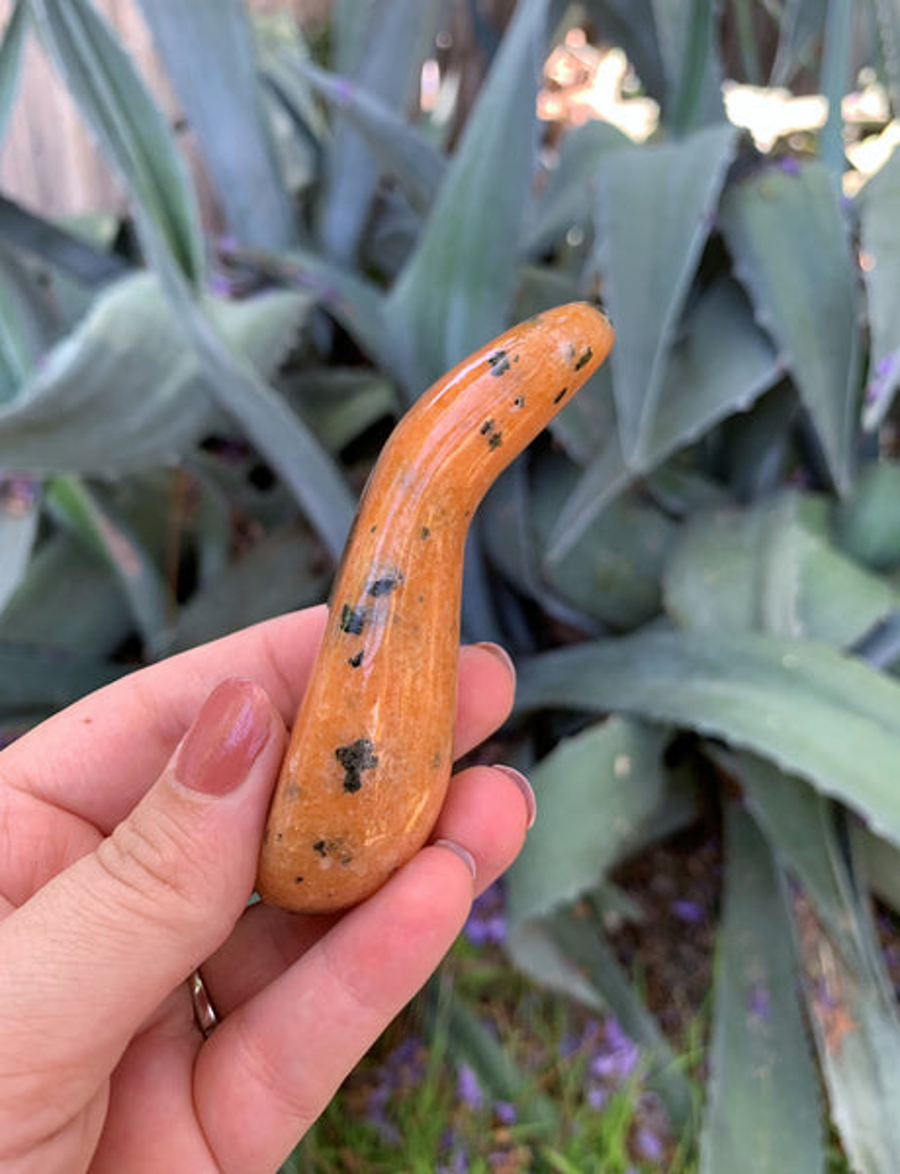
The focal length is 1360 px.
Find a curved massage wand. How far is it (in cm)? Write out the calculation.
Location: (405, 621)
Opposite edges: (300, 908), (552, 310)
Size in the image = sqrt((552 - 300)**2 + (908 - 310)**2) = 649 px
Real size ~ 8.5 cm
Distance = focal length * real size / size in the image = 1360 * 8.5 / 649 = 17.8 cm
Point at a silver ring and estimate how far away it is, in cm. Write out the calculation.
Location: (202, 1006)
Opposite edges: (194, 971), (208, 1038)
Size in the image = sqrt((208 - 194)**2 + (1038 - 971)**2) = 68 px
Real size ~ 1.0 cm
Distance = focal length * real size / size in the image = 1360 * 1.0 / 68 = 20.0 cm
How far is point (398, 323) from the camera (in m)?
0.30
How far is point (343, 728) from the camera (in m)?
0.18
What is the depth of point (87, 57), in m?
0.24
